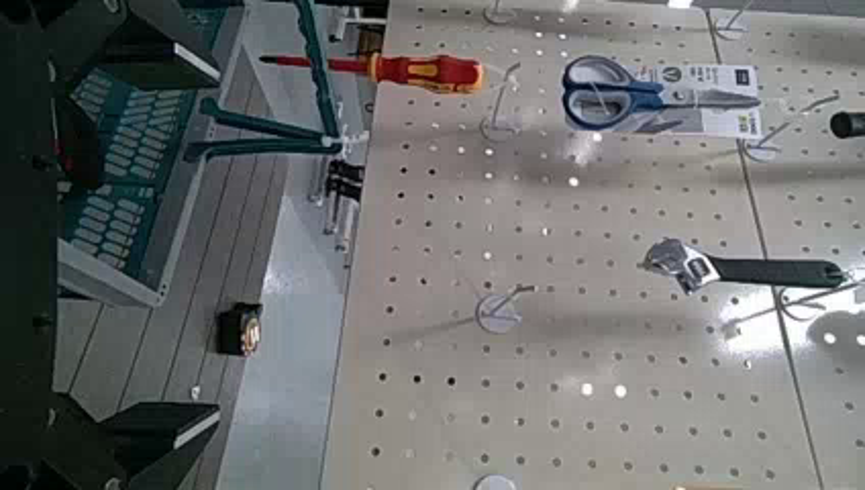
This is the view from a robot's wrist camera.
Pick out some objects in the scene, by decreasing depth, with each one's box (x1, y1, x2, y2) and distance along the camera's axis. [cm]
- metal pegboard hook: [714, 0, 755, 41]; 53.7 cm
- metal pegboard hook: [741, 94, 841, 161]; 46.9 cm
- metal pegboard hook: [479, 61, 520, 141]; 46.9 cm
- metal pegboard hook: [722, 267, 865, 339]; 39.5 cm
- metal pegboard hook: [475, 286, 537, 333]; 39.2 cm
- blue scissors: [563, 55, 761, 131]; 38.5 cm
- red yellow screwdriver: [259, 53, 484, 94]; 38.2 cm
- teal plastic basket: [59, 8, 224, 278]; 35.5 cm

